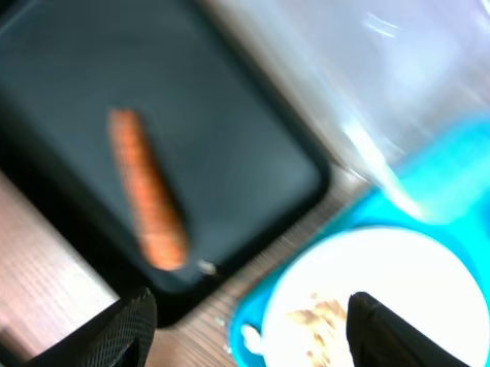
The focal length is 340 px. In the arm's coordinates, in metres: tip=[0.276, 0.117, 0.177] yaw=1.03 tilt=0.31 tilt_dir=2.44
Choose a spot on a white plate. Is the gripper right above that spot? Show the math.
White plate: at (388, 262)
Spot straight below the gripper: (240, 195)
Offset right in the picture ≈ 0.125 m
Offset up in the picture ≈ -0.055 m
Picture right, in the arm's axes = (cos(yaw), sin(yaw)) = (cos(1.03), sin(1.03)) = (0.515, 0.857)
Picture up, in the arm's axes = (-sin(yaw), cos(yaw)) = (-0.857, 0.515)
Move = offset right × picture right + offset up × picture up = 0.125 × (0.515, 0.857) + (-0.055) × (-0.857, 0.515) = (0.112, 0.079) m
New position = tip + move = (0.276, 0.117) + (0.112, 0.079) = (0.388, 0.196) m
Length of the move = √(0.112² + 0.079²) = 0.137 m
Lined up (within 0.02 m)? 0.137 ≥ 0.02, so no
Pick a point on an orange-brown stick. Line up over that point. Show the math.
Orange-brown stick: at (161, 232)
Spot straight below the gripper: (240, 195)
Offset right in the picture ≈ -0.062 m
Offset up in the picture ≈ -0.028 m
Picture right, in the arm's axes = (cos(yaw), sin(yaw)) = (cos(1.03), sin(1.03)) = (0.515, 0.857)
Picture up, in the arm's axes = (-sin(yaw), cos(yaw)) = (-0.857, 0.515)
Move = offset right × picture right + offset up × picture up = -0.062 × (0.515, 0.857) + (-0.028) × (-0.857, 0.515) = (-0.008, -0.068) m
New position = tip + move = (0.276, 0.117) + (-0.008, -0.068) = (0.268, 0.049) m
Length of the move = √((-0.008)² + (-0.068)²) = 0.068 m
Lined up to begin with (within 0.02 m)? 0.068 ≥ 0.02, so no
